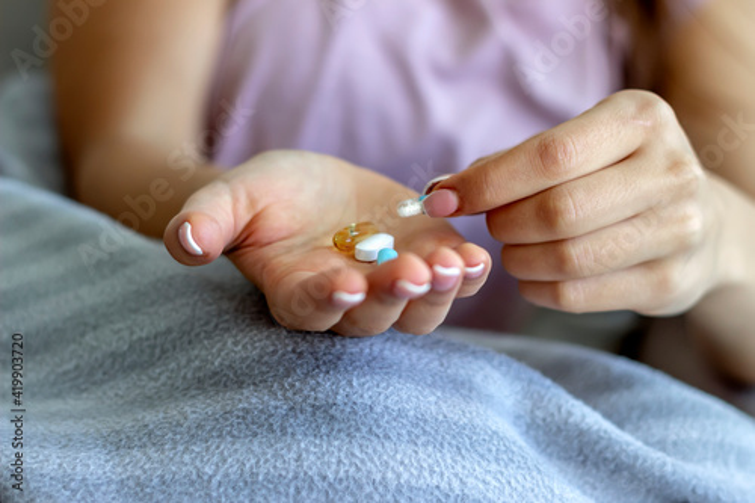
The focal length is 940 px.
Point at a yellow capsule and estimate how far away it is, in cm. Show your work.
Position in the image: (354, 236)
Endpoints: (334, 245), (376, 225)
Size in the image = sqrt((376 - 334)**2 + (245 - 225)**2) = 47 px
Physical size ~ 1.4 cm
Distance from the camera = focal length * physical size / size in the image = 940 * 1.4 / 47 = 28.0 cm
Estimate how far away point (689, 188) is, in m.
0.284
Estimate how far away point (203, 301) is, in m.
0.282
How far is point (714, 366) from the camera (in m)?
0.376
